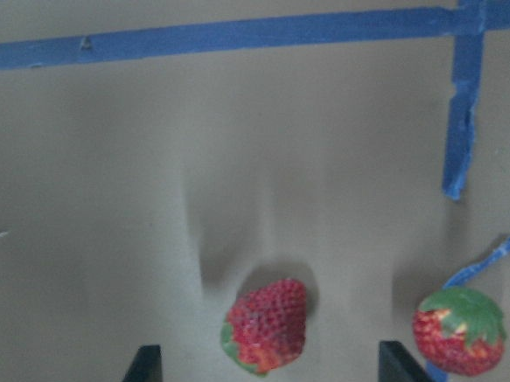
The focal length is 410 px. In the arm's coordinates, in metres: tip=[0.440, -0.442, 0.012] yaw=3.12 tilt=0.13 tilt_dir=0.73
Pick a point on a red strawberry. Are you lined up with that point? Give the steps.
Red strawberry: at (264, 327)
Where the gripper would land: (268, 357)
Gap right in the picture ≈ -0.001 m
Gap up in the picture ≈ 0.018 m
Picture right, in the arm's axes = (cos(yaw), sin(yaw)) = (cos(3.12), sin(3.12)) = (-1.000, 0.022)
Picture up, in the arm's axes = (-sin(yaw), cos(yaw)) = (-0.022, -1.000)
Move = gap right * picture right + gap up * picture up = -0.001 * (-1.000, 0.022) + 0.018 * (-0.022, -1.000) = (0.001, -0.018) m
Goal = tip + move = (0.440, -0.442) + (0.001, -0.018) = (0.441, -0.460) m
Distance to move = sqrt(0.001^2 + (-0.018)^2) = 0.018 m
Lined up (within 0.02 m)? 0.018 < 0.02, so yes
